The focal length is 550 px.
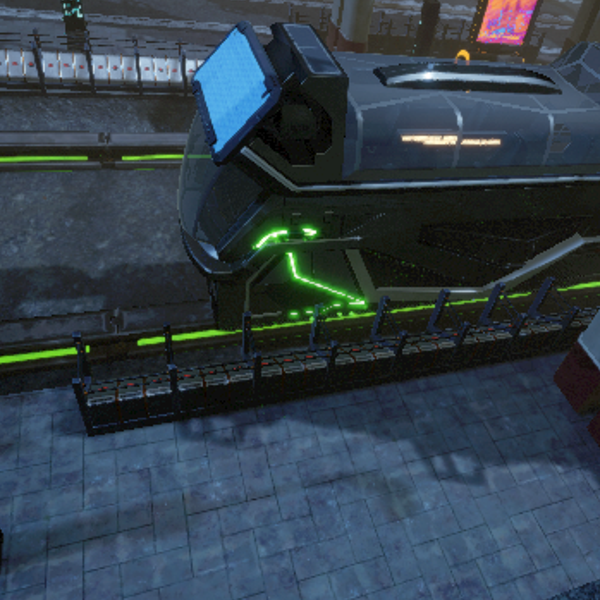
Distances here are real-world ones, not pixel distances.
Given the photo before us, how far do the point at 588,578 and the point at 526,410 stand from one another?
2906mm

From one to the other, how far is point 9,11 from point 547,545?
21.8m

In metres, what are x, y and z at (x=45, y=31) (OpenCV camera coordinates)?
(-7.82, -8.45, 18.68)

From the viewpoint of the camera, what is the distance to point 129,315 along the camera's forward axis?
10.9m

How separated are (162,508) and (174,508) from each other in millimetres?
158

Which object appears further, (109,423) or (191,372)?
(191,372)

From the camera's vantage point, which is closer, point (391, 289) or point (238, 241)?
point (238, 241)

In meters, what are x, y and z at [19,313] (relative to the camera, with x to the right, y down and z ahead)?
(-5.36, 0.28, 11.66)

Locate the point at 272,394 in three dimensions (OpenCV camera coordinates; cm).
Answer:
(-38, 155, 911)

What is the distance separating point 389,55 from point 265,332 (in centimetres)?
1467

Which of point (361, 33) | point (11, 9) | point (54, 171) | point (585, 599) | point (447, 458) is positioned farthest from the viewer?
point (11, 9)

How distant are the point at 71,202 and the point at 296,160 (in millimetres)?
8356

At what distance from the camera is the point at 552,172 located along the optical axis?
29.9ft

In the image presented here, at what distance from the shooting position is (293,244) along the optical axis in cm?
874

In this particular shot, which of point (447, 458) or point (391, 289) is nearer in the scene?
point (447, 458)

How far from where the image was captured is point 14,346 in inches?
400

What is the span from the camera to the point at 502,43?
19904 millimetres

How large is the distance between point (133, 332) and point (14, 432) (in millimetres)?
2624

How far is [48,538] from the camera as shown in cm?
754

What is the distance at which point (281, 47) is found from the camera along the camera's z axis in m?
8.17

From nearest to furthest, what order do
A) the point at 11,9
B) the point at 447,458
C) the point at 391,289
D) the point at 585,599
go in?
1. the point at 585,599
2. the point at 447,458
3. the point at 391,289
4. the point at 11,9

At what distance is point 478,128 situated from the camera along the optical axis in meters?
10.2

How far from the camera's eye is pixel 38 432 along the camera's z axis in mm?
8617
